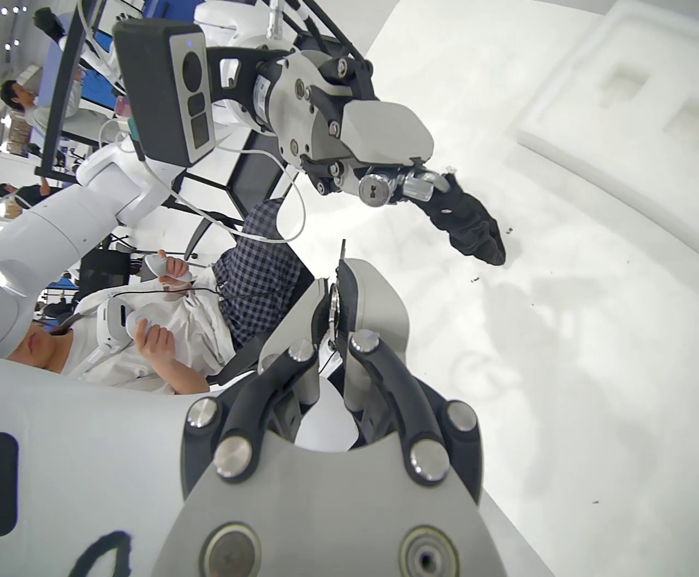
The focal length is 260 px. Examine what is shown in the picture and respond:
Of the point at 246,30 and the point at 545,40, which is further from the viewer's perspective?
the point at 545,40

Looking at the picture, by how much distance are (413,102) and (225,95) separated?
1.319ft

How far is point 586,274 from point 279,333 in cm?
39.3

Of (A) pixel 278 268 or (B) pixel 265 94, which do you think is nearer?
(B) pixel 265 94

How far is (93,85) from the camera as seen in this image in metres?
2.109

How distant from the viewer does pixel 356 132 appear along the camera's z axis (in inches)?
5.30

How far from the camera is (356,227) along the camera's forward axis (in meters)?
0.532

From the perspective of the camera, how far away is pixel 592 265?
0.304 meters

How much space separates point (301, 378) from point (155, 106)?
0.152 metres

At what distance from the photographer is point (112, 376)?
62.8cm

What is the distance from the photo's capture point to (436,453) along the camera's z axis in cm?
6.0

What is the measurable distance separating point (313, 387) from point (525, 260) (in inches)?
14.91

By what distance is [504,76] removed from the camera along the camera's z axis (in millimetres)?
375

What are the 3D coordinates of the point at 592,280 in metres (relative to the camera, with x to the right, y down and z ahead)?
(0.314, 0.002, 0.303)

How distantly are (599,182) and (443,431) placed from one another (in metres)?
0.387

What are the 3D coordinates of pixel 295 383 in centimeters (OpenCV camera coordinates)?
(-1.4, 3.2, 7.9)

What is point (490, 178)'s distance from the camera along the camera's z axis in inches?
15.12

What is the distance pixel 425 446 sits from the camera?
0.061 meters

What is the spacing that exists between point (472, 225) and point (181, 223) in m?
2.916

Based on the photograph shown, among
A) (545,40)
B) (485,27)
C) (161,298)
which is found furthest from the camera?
(161,298)

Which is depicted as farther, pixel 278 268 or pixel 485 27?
pixel 278 268

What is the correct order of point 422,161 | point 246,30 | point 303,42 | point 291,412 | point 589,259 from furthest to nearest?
point 303,42
point 589,259
point 246,30
point 422,161
point 291,412

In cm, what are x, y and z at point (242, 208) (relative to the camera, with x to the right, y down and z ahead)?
(-45.5, -32.3, 119.7)
